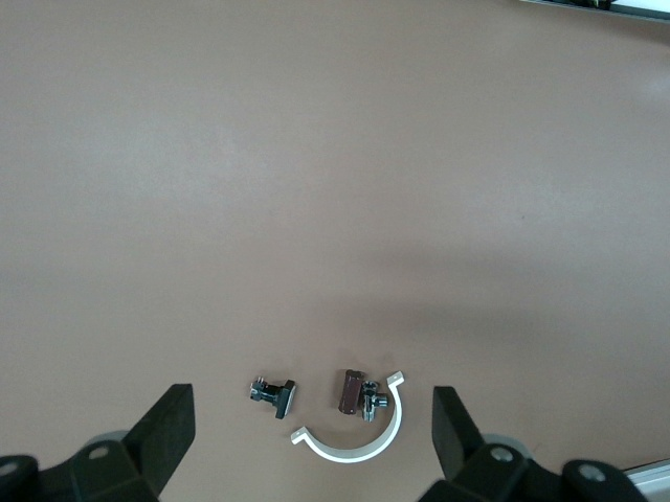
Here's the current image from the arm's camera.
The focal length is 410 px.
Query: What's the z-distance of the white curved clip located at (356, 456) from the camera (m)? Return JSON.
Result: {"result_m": 0.63}
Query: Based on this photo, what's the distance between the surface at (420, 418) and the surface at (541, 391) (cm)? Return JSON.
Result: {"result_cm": 20}
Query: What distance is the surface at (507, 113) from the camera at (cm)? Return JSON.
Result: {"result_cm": 60}
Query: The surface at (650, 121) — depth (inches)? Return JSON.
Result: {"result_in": 24}
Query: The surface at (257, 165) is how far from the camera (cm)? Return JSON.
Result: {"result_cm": 59}
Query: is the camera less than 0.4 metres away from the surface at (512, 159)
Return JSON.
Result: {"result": false}
